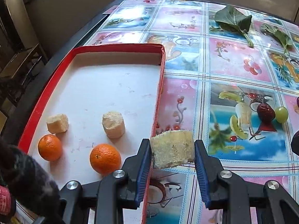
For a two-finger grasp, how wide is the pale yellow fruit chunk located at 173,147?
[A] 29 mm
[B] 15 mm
[A]
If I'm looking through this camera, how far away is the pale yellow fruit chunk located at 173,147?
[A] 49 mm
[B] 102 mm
[B]
